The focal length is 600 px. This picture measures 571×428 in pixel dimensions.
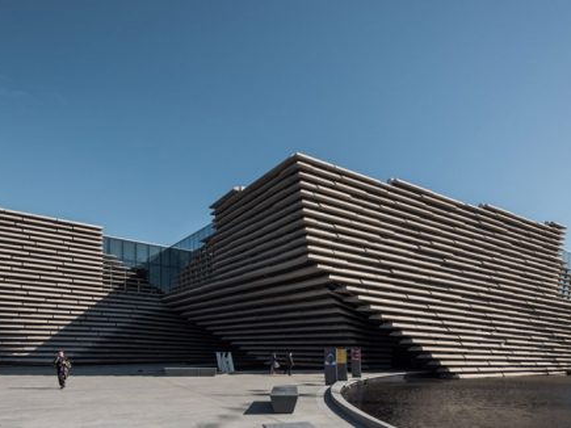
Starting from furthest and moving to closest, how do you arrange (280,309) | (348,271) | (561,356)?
(561,356) → (280,309) → (348,271)

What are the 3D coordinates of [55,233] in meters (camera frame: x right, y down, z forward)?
(-14.73, 1.23, 39.74)

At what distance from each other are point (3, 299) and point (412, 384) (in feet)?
81.5

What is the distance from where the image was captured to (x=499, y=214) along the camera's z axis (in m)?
37.9

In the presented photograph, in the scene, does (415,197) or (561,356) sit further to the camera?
(561,356)

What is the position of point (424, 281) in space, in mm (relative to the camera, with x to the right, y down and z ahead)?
(7477, 3636, 31808)

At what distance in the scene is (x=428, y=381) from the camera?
2780 centimetres

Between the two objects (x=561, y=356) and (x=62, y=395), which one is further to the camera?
(x=561, y=356)

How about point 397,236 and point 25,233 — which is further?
point 25,233

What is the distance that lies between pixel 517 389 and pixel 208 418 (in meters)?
15.9

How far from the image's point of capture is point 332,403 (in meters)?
16.5

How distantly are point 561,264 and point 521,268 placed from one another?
571cm

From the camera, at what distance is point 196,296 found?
130 feet

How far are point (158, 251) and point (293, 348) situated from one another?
60.8 ft

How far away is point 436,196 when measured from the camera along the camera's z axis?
33858 mm

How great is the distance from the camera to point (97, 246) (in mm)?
41729

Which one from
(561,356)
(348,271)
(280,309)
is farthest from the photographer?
(561,356)

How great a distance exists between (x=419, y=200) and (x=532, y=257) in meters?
12.2

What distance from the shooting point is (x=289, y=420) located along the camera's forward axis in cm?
1297

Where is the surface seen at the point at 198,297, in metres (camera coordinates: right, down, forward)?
(-5.57, 5.40, 39.32)

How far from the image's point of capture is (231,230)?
116 feet

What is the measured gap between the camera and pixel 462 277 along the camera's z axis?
34.2 meters

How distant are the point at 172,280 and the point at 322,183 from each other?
23.9m
